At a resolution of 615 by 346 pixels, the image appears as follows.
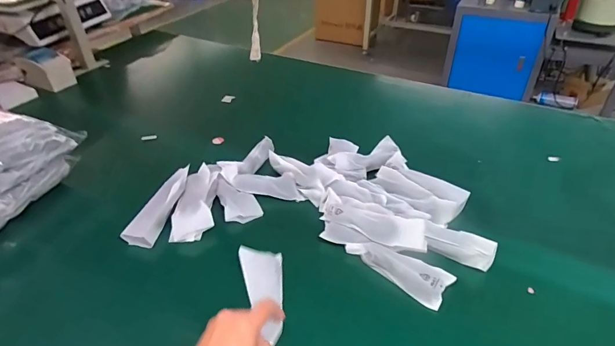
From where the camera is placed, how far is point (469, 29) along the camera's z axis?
1.945 m

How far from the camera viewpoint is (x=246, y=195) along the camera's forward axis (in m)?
0.635

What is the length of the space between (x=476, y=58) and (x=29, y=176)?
6.688 ft

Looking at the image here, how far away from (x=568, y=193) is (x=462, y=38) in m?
1.536

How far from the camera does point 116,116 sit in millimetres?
1173

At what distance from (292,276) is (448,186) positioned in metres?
0.300

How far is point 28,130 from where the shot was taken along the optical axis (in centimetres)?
60.0

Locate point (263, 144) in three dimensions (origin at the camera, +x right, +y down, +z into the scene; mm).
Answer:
(-87, -55, 737)

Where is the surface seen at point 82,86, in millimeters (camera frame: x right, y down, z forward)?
(-618, -236, 1035)

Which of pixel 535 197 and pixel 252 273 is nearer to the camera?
pixel 252 273

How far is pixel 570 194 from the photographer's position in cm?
67.8

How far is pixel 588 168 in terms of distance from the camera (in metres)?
0.704

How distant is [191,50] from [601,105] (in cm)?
197.0

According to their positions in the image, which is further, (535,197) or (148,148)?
(148,148)

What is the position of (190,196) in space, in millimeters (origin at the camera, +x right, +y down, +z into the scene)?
(-189, 38, 608)

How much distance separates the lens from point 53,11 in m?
0.966

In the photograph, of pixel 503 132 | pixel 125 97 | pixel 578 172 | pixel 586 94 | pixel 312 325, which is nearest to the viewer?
pixel 312 325

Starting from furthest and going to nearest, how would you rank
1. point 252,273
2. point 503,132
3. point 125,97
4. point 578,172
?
point 125,97 → point 503,132 → point 578,172 → point 252,273

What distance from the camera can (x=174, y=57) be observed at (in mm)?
1262

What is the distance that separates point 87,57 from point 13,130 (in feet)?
1.693

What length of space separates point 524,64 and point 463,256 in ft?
5.824

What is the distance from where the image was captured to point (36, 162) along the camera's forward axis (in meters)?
0.606

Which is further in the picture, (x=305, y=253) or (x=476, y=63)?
(x=476, y=63)
